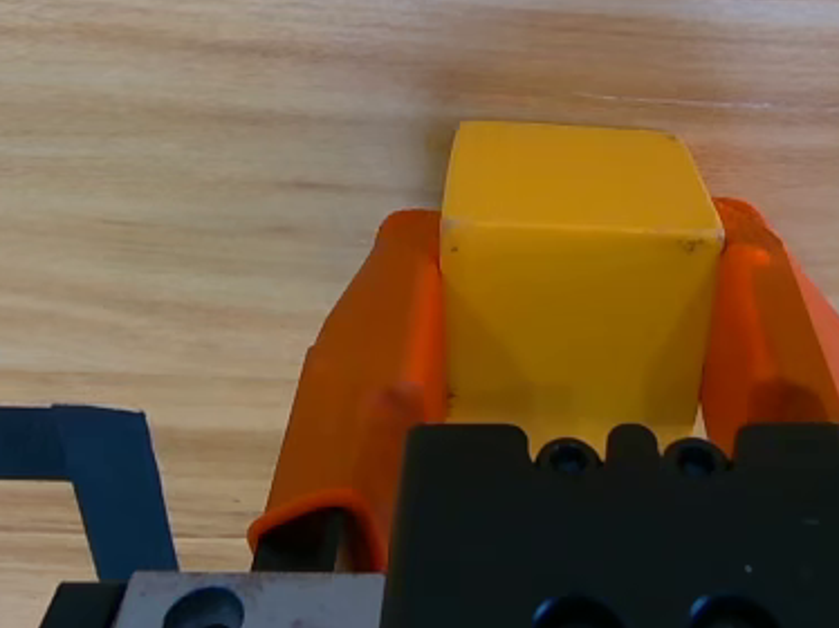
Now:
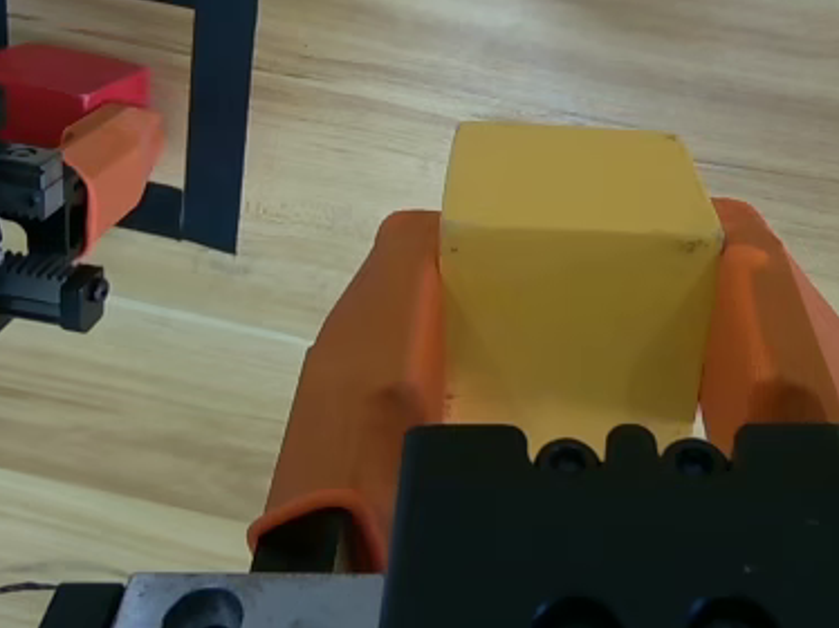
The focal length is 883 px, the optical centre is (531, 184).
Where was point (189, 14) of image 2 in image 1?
[67, 487]
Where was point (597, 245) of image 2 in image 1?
moved
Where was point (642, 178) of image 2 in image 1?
moved
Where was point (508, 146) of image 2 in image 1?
moved
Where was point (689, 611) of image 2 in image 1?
on the gripper
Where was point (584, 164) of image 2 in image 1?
moved
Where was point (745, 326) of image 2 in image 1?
on the gripper
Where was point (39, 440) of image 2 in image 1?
out of view
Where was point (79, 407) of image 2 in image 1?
out of view
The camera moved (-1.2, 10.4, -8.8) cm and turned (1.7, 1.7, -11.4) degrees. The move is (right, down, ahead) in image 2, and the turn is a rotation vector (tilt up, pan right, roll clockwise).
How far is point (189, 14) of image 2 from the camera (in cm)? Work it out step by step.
In image 1: (67, 487)
Lens distortion: small
With the camera's turn undone = (67, 487) rotated by (-1.7, -1.7, 11.4) degrees = (-26, 419)
Parallax in y = 419 − 14 = 405 px
Pixels from centre = 419 − 184 = 235 px
Depth = (focal length × move down − pixels from centre × move ahead) / parallax = (883 × 10.4 − 235 × (-8.8)) / 405 = (9183.2 − (-2068)) / 405 = 11251.2 / 405 = 27.8 cm
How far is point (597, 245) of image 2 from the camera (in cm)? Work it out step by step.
In image 1: it moved, so can't triangulate
Estimated depth ≈ 12.4 cm
